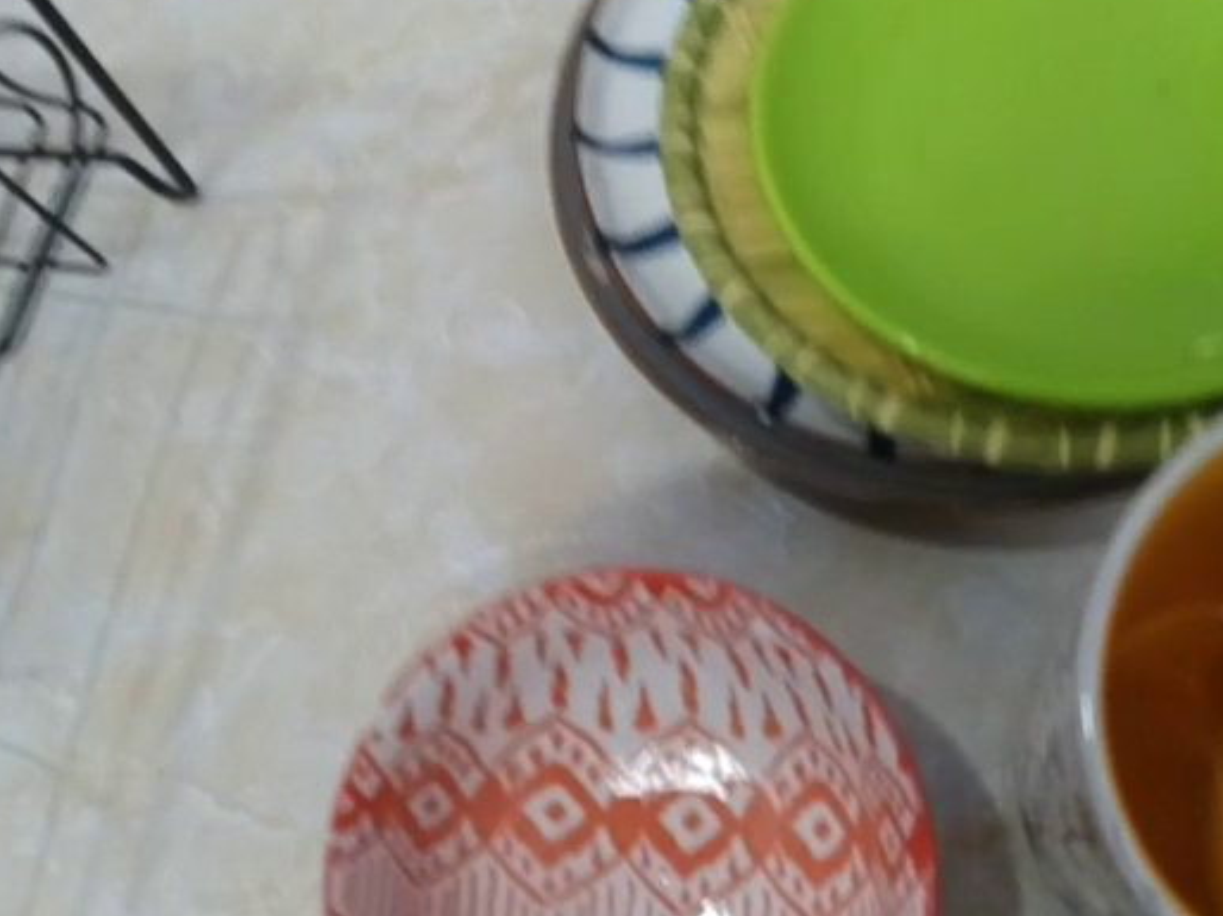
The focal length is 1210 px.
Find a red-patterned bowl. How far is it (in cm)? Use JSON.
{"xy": [631, 850], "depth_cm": 26.3}
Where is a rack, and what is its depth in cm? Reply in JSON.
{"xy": [22, 132], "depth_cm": 37.3}
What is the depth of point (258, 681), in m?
0.301
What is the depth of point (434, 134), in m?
0.338
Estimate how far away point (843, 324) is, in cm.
25.2
